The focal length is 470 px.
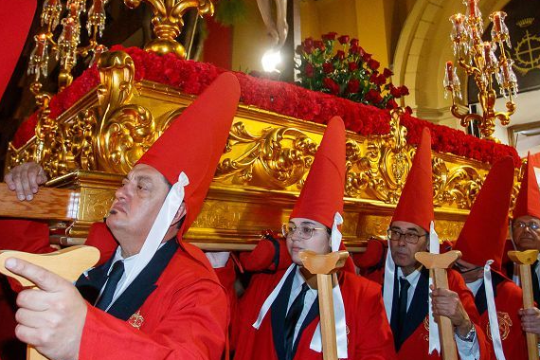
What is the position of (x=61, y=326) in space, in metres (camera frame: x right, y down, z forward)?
(-0.37, 0.25, 0.84)

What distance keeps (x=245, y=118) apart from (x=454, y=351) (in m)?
1.45

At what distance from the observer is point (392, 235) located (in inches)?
102

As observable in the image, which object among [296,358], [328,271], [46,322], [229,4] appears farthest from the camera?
[229,4]

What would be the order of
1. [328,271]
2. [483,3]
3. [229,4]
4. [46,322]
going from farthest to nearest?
[483,3] → [229,4] → [328,271] → [46,322]

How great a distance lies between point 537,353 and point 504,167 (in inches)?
38.3

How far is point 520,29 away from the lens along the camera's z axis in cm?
782

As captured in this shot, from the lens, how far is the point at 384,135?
3.28 meters

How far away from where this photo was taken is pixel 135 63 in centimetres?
212

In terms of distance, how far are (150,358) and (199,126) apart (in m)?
0.95

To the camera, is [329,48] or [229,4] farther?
[229,4]

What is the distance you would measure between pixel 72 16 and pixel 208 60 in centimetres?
453

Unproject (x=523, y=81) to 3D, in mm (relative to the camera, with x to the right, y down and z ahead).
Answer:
(4178, -1641, 7689)

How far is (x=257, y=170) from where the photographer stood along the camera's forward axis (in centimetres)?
255

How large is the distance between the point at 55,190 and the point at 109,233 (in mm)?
292

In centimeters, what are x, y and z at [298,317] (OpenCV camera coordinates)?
(12, 60, 215)

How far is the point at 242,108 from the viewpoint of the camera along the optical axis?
8.21ft

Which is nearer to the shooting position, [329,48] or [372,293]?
[372,293]

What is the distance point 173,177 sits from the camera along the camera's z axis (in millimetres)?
1639

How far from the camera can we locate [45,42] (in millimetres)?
3720

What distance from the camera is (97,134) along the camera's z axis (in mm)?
2076

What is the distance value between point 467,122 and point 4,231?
15.6 ft

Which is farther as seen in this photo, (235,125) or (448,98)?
(448,98)
